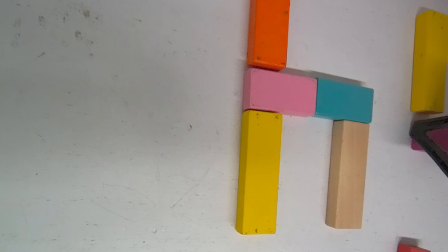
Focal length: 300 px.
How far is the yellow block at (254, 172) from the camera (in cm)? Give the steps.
True size ≈ 3.1 cm
Edges: (239, 171), (278, 174)
Apparent size = sqrt((278 - 239)^2 + (174 - 171)^2) = 39 px
Distance from the camera = focal length * true size / apparent size = 300 * 3.1 / 39 = 23.8 cm
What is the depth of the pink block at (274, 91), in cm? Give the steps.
True size ≈ 6.0 cm
Edges: (243, 88), (316, 96)
Apparent size = sqrt((316 - 243)^2 + (96 - 88)^2) = 73 px
Distance from the camera = focal length * true size / apparent size = 300 * 6.0 / 73 = 24.7 cm
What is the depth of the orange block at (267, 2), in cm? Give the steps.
True size ≈ 3.0 cm
Edges: (250, 2), (289, 4)
Apparent size = sqrt((289 - 250)^2 + (4 - 2)^2) = 39 px
Distance from the camera = focal length * true size / apparent size = 300 * 3.0 / 39 = 23.1 cm
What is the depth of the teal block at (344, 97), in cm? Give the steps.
True size ≈ 2.8 cm
Edges: (342, 119), (346, 84)
Apparent size = sqrt((346 - 342)^2 + (119 - 84)^2) = 35 px
Distance from the camera = focal length * true size / apparent size = 300 * 2.8 / 35 = 24.0 cm
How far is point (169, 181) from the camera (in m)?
0.218
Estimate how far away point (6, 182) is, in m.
0.185
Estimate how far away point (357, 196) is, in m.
0.261
